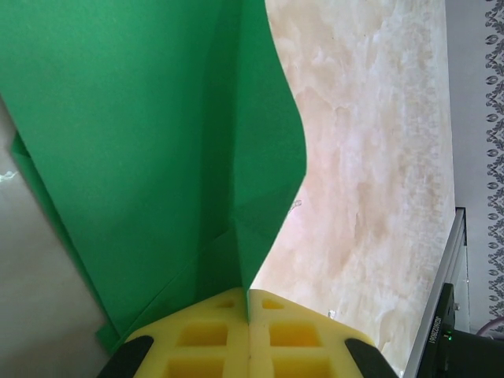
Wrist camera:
How far forward must the end effector still travel before its fingertips draw level with the paper @ (142,142)? Answer: 0.6 centimeters.
Should the end effector go left or right so it's aligned with the paper @ (142,142)? Answer: Left.
In the wrist image, what vertical offset does the paper @ (142,142) have from the end effector's pointing axis? Answer: 4.9 centimeters up.
